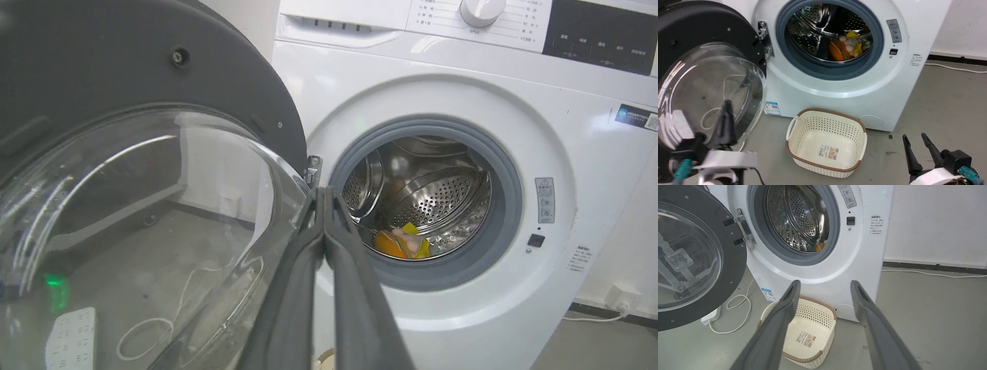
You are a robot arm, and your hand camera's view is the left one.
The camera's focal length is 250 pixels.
Can you tell if the spot at column 381, row 244 is closer to the camera than the spot at column 468, row 98? Answer yes or no. Answer: no
What distance is the steel drum near column 436, row 195 from the camera at in inches? No need to be exact. Answer in a sentence. Answer: The distance from the camera to the steel drum near column 436, row 195 is 31 in.
I wonder if the spot at column 513, row 266 is further away from the camera than the spot at column 526, row 112. Answer yes or no. Answer: yes
So how far away from us is the spot at column 418, row 244 in this picture in inches? No need to be exact. Answer in a sentence. Answer: The range from the camera to the spot at column 418, row 244 is 28 in.
